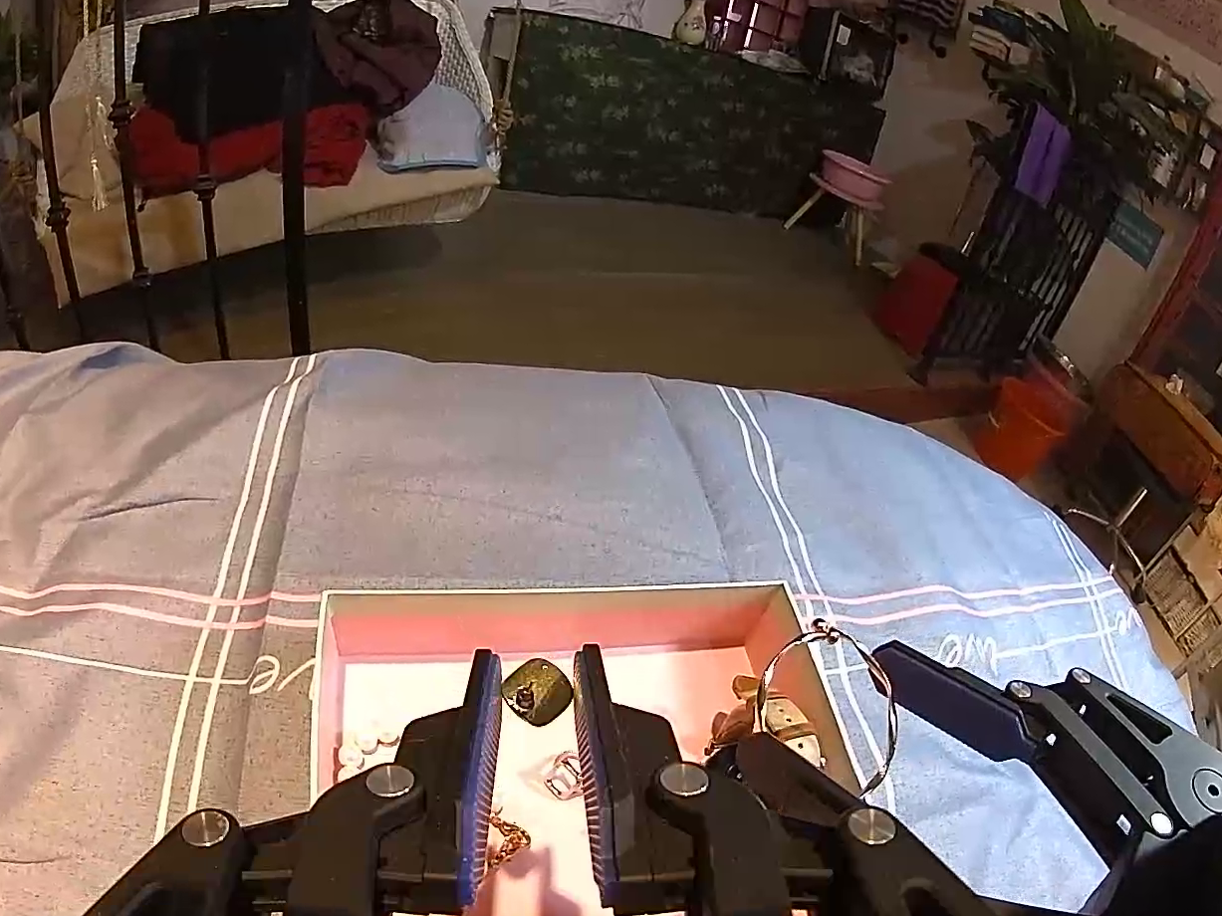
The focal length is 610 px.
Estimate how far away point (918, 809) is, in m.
0.23
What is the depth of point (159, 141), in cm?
92.9
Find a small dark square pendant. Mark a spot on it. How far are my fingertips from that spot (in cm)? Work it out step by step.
Where the fingertips would meet: pixel (538, 668), depth ≈ 13.1 cm
Small dark square pendant: pixel (537, 690), depth ≈ 12.5 cm
Ahead = object depth − fingertip depth = 12.5 − 13.1 = -0.6 cm
Right of the fingertips ≈ 0.0 cm
Down from the fingertips ≈ 0.3 cm
Straight-line distance = √(ahead² + right² + down²) = √((-0.6)² + 0.0² + 0.3²) = 0.7 cm
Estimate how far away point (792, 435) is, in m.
0.41
